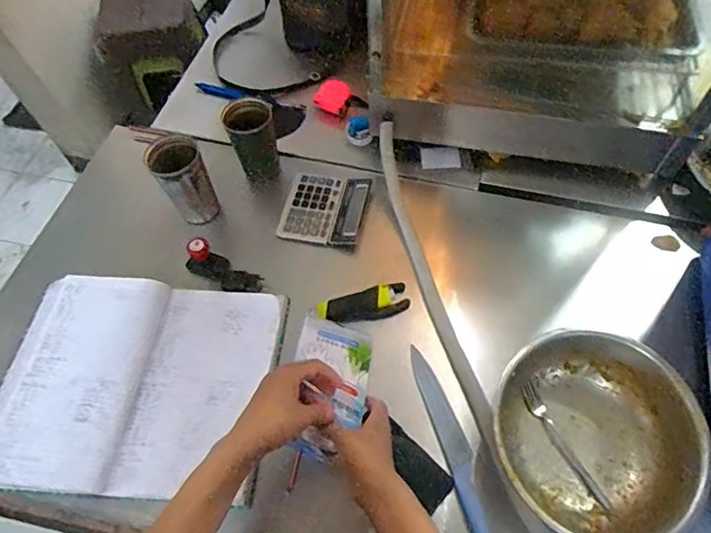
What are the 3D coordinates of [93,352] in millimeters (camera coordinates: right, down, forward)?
(-388, 126, 809)

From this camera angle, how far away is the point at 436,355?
815mm

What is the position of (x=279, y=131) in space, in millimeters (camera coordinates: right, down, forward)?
(-147, -266, 1001)

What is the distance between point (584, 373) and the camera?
761 mm

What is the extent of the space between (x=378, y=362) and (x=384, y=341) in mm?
35

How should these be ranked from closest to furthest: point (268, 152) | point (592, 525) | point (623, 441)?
point (592, 525) < point (623, 441) < point (268, 152)

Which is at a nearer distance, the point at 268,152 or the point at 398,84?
the point at 398,84

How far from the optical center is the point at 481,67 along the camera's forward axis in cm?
88.5

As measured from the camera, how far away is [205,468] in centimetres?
55.0

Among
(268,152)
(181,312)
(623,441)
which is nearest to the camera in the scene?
(623,441)

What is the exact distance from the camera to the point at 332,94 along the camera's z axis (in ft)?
3.35

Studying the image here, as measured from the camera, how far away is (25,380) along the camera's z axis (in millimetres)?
815

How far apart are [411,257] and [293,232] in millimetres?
213

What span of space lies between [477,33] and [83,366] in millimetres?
829

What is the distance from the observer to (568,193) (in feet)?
3.16

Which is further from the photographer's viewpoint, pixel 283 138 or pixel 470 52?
pixel 283 138

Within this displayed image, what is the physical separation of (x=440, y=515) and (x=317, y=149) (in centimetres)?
69.9

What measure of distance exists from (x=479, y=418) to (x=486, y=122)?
534 millimetres

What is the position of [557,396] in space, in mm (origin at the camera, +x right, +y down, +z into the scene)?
(310, 198, 764)

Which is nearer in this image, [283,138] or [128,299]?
[128,299]

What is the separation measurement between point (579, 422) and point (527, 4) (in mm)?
692

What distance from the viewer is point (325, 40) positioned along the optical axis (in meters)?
1.13

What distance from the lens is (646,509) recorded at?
2.223ft
